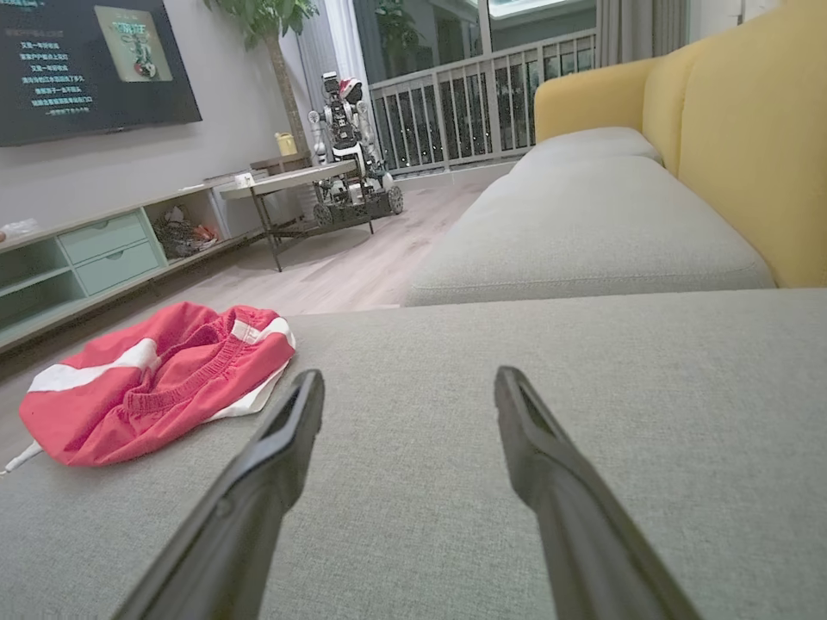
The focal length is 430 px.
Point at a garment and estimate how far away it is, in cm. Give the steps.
Pixel: (152, 380)
Endpoints: (28, 430), (290, 329)
Span in pixels = √((290 − 28)² + (430 − 329)²) = 281 px
True span ≈ 28.3 cm
Depth = focal length × true span / span in pixels = 430 × 28.3 / 281 = 43.3 cm
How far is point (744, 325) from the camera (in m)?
0.35
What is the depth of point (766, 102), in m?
0.65
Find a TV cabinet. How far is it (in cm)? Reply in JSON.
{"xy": [66, 267], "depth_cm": 191.0}
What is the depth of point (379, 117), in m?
4.22
